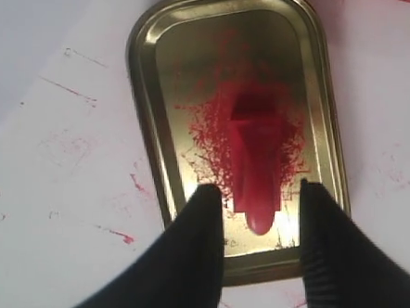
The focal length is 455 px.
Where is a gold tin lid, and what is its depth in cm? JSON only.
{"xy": [144, 78], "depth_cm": 20.0}
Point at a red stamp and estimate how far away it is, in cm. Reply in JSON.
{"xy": [257, 160], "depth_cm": 17.9}
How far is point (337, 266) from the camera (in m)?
0.078
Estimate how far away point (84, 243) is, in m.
0.222
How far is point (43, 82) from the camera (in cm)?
20.5
